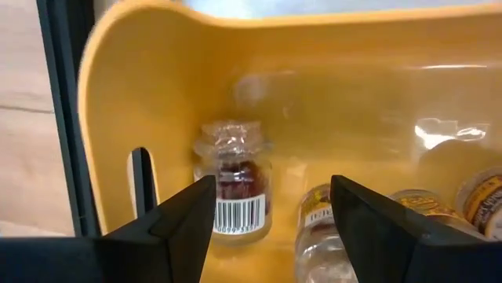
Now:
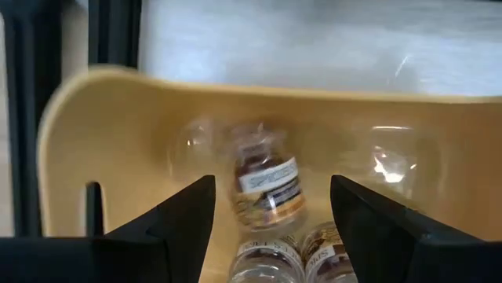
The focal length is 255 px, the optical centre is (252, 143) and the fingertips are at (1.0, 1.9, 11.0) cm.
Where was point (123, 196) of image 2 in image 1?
[170, 162]
